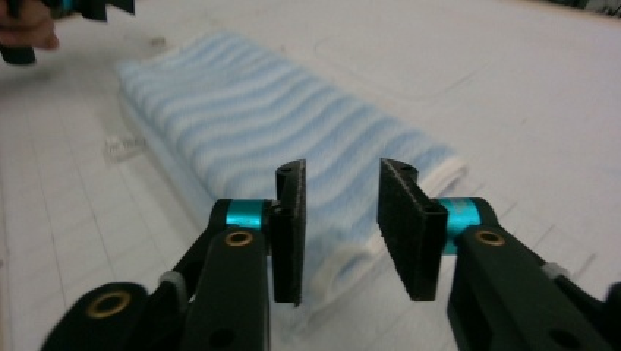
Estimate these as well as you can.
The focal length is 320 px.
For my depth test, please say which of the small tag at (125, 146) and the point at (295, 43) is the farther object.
point at (295, 43)
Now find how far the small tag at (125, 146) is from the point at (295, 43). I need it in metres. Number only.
0.195
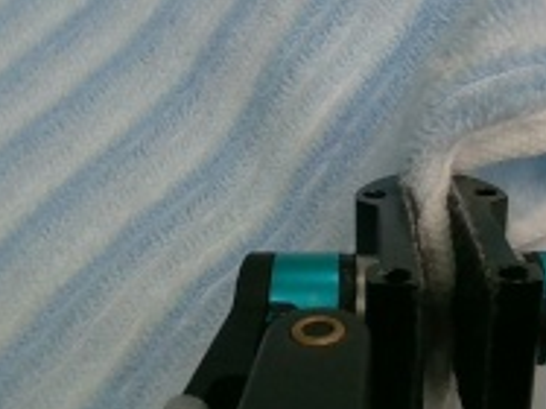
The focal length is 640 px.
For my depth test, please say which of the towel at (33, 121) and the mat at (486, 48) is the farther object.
towel
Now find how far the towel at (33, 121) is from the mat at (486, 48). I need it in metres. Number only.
0.094
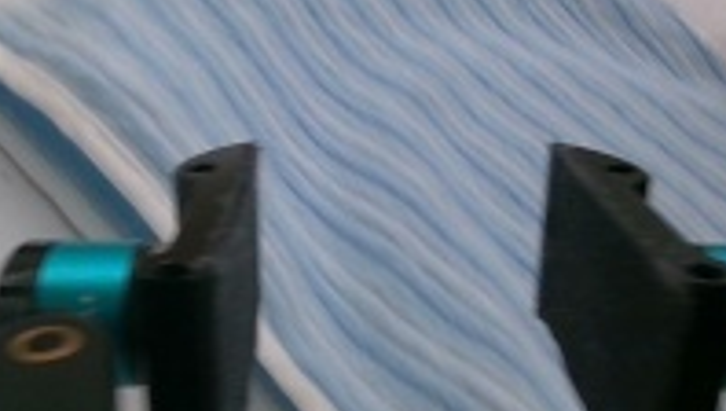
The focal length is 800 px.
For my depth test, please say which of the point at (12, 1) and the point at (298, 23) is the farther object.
point at (298, 23)
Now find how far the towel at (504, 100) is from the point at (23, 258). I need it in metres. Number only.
0.212
